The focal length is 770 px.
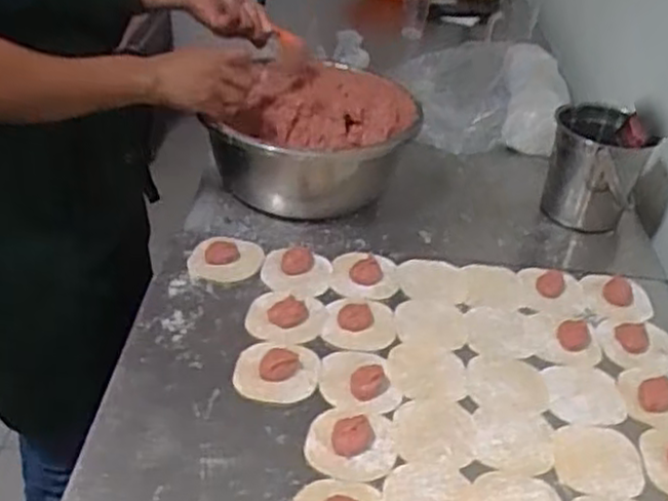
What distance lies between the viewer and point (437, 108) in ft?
3.707

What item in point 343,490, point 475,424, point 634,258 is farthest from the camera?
point 634,258

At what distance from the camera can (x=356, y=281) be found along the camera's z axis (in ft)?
2.804

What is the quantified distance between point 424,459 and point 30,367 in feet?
1.880

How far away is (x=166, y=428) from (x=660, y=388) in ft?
1.557

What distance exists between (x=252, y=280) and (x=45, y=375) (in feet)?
1.152

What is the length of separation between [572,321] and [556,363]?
0.242 feet

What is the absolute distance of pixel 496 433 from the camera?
70.8cm

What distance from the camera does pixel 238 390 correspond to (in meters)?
0.728

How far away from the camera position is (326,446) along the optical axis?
2.205ft

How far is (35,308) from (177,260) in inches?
7.86

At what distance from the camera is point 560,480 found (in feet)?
2.204

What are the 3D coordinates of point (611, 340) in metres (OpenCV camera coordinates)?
(0.295, 0.096, 0.821)

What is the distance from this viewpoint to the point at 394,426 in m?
0.706

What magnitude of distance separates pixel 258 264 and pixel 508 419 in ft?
1.055

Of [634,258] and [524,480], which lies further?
[634,258]

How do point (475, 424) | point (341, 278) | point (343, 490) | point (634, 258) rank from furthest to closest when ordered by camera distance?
point (634, 258) > point (341, 278) > point (475, 424) > point (343, 490)

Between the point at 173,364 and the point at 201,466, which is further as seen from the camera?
the point at 173,364

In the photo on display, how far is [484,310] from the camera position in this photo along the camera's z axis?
840mm

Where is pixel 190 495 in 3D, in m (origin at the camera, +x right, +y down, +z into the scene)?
(-0.117, 0.200, 0.630)

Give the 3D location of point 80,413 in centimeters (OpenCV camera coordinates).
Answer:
(-34.0, 21.8, 103.3)

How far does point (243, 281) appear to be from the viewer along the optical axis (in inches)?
33.39

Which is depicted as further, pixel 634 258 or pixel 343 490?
pixel 634 258
